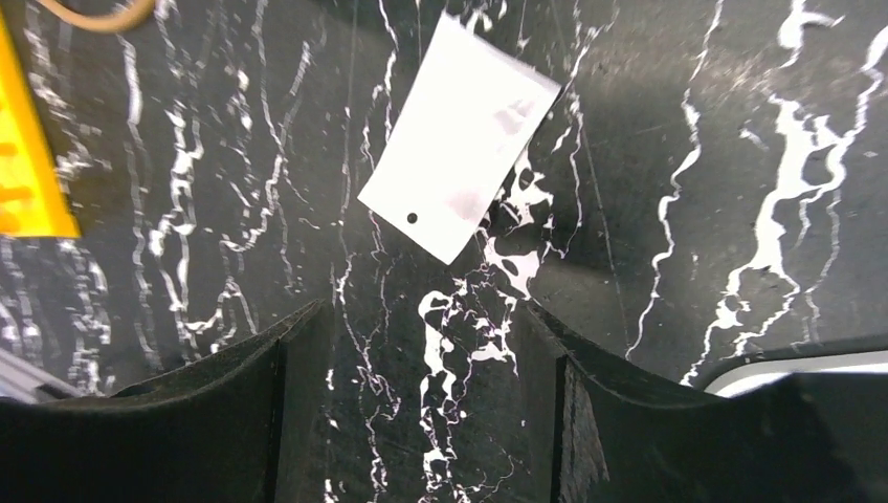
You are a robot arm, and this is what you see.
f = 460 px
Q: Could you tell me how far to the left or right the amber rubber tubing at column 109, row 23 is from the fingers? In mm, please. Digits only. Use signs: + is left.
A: 193
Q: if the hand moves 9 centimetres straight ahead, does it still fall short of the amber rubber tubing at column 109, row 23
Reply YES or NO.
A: YES.
